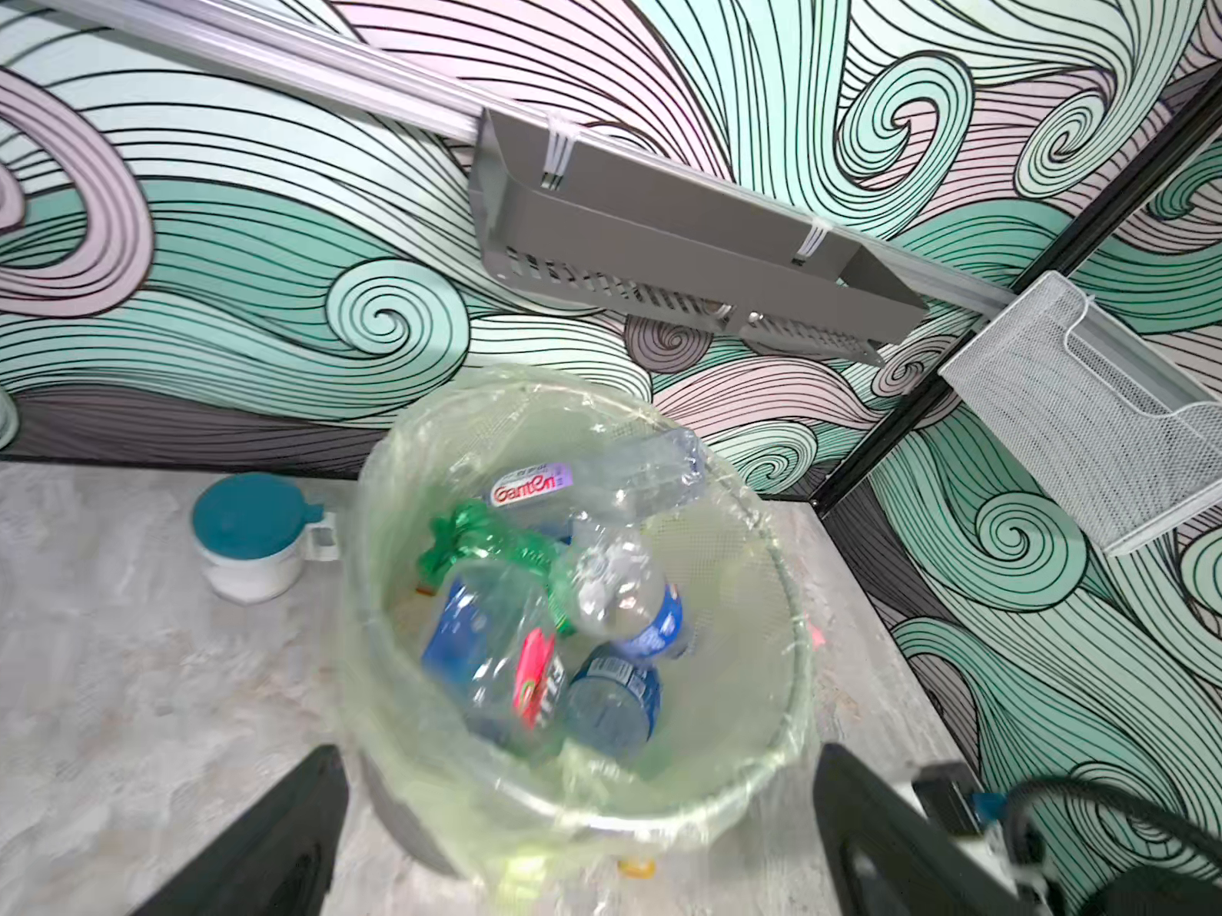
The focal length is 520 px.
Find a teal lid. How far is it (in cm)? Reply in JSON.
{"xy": [250, 514], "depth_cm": 44.4}
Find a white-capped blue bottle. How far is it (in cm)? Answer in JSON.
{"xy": [614, 693], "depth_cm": 34.7}
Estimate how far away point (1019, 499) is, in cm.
68.4
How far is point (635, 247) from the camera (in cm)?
34.1
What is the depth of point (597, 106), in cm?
41.9
